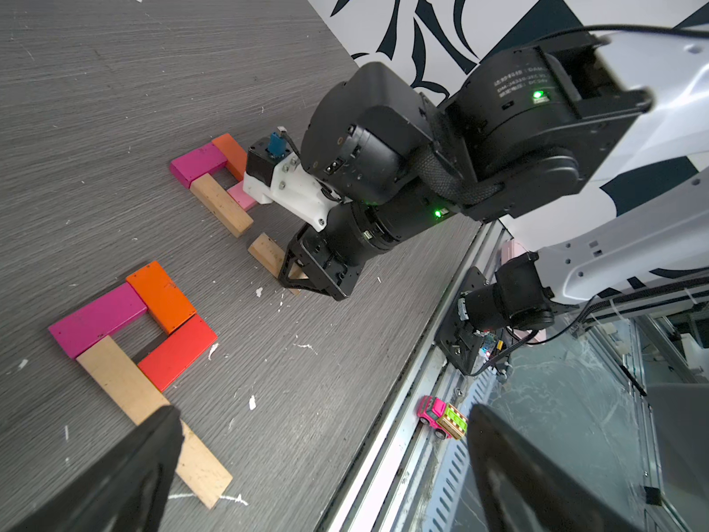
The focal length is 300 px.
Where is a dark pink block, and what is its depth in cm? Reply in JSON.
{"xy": [100, 318], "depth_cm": 24.1}
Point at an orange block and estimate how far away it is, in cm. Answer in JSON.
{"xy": [171, 309], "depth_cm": 26.9}
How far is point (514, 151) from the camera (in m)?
0.158
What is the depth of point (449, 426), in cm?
35.1
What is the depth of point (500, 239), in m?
0.670
